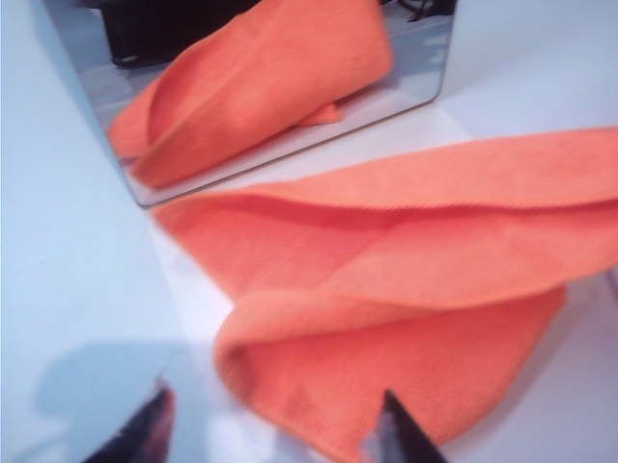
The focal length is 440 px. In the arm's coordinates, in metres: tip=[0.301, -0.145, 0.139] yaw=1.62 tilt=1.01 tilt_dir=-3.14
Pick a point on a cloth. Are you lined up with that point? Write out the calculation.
Cloth: pixel (407, 274)
Going straight down, the gripper lands at: (271, 441)
Gap right in the image ≈ 0.052 m
Gap up in the image ≈ 0.064 m
Image right, in the arm's axes = (cos(yaw), sin(yaw)) = (cos(1.62), sin(1.62)) = (-0.049, 0.999)
Image up, in the arm's axes = (-sin(yaw), cos(yaw)) = (-0.999, -0.049)
Move = gap right * image right + gap up * image up = 0.052 * (-0.049, 0.999) + 0.064 * (-0.999, -0.049) = (-0.066, 0.049) m
New position = tip + move = (0.301, -0.145) + (-0.066, 0.049) = (0.235, -0.096) m
Distance to move = sqrt((-0.066)^2 + 0.049^2) = 0.082 m
Lined up (within 0.02 m)? 0.082 >= 0.02, so no
